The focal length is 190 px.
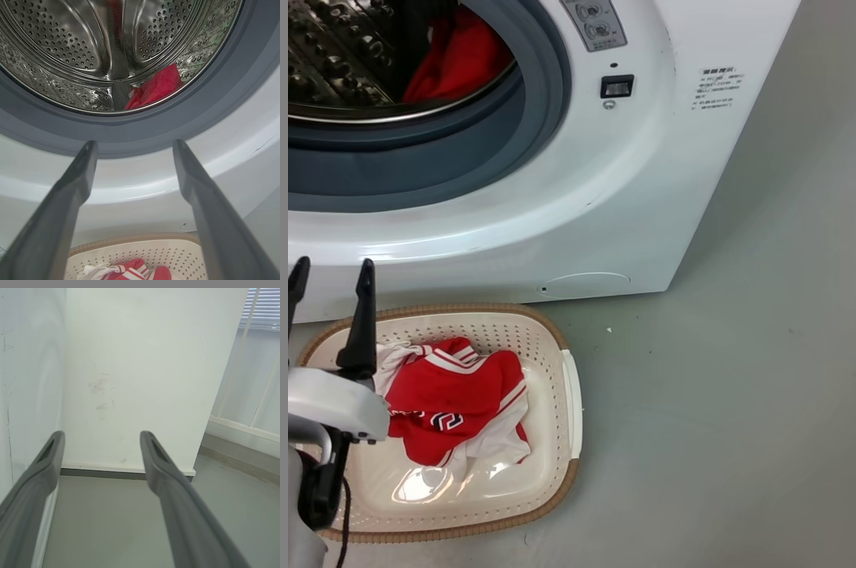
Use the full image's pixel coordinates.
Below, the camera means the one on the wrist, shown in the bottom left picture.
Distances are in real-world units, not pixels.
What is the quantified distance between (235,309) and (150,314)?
344 mm

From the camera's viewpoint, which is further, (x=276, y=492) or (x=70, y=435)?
(x=276, y=492)

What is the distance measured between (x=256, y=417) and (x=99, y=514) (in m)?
1.277

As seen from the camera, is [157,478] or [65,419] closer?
[157,478]

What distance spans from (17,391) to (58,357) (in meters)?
0.353

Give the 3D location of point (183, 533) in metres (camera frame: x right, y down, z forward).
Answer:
(0.014, 0.035, 0.067)

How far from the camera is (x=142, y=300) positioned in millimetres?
742

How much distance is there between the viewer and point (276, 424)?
145.4cm

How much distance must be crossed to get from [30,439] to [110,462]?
699 millimetres

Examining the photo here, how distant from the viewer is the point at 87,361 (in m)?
0.776

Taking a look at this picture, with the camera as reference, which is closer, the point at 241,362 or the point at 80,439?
the point at 80,439

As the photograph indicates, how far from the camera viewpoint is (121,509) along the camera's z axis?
807 mm

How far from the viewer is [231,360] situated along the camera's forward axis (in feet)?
4.831

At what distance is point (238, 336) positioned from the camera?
142.4cm

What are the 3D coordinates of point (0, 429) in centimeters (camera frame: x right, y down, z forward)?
(-16.1, 0.2, 19.6)

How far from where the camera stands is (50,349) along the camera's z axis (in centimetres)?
39.7

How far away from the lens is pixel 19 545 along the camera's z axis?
0.175ft
